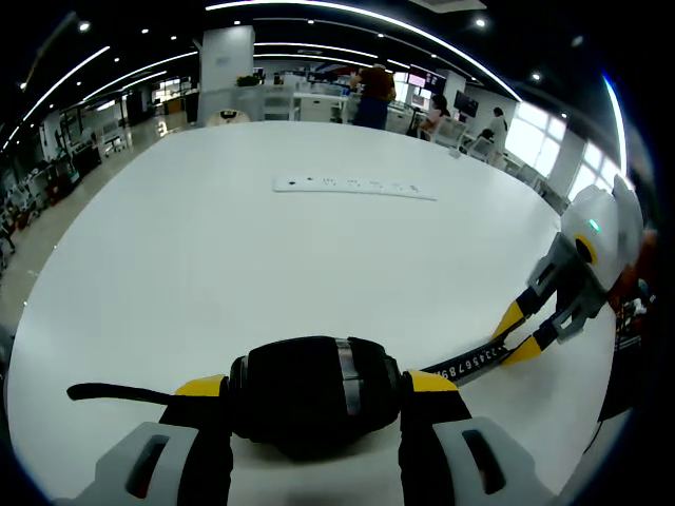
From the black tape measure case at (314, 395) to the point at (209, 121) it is 154 centimetres.
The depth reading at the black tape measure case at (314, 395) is 6 centimetres.
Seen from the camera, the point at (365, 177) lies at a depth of 39 centimetres.
